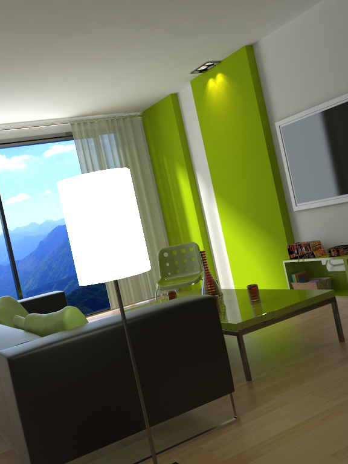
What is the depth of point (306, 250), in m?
5.210
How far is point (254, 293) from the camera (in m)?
3.637
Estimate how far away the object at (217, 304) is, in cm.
356.1
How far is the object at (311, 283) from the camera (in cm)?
530.3
